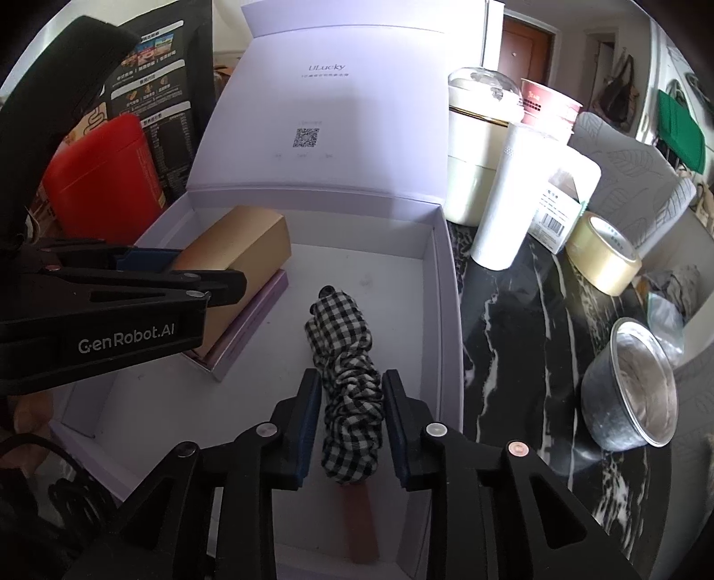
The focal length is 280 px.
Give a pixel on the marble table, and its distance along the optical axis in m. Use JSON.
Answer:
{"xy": [527, 339], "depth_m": 0.180}

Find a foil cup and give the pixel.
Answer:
(634, 393)

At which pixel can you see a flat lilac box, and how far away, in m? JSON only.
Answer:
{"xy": [250, 330], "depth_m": 0.172}

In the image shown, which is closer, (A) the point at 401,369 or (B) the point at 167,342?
(B) the point at 167,342

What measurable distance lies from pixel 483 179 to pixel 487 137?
0.04 metres

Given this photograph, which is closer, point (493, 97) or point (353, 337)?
point (353, 337)

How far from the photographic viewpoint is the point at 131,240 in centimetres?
16.2

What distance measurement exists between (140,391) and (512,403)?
0.829ft

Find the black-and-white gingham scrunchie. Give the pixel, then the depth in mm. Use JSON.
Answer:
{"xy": [346, 370], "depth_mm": 110}

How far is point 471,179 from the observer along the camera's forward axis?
8.44 inches

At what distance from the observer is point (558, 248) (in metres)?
0.24

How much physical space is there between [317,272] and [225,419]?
0.13 m

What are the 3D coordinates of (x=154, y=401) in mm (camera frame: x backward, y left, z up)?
(-140, 131, -64)

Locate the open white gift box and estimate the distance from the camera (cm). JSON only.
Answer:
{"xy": [442, 285], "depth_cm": 15.4}

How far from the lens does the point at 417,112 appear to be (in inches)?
7.02

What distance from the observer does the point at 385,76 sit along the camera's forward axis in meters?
0.18

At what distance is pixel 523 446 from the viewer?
0.207ft

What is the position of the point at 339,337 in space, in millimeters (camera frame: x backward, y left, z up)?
(-122, 5, -15)

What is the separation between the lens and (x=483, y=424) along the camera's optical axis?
14.2 centimetres

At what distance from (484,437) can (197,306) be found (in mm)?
161

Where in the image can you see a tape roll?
(603, 254)

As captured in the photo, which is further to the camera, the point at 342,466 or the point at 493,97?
the point at 493,97

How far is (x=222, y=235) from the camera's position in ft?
0.52
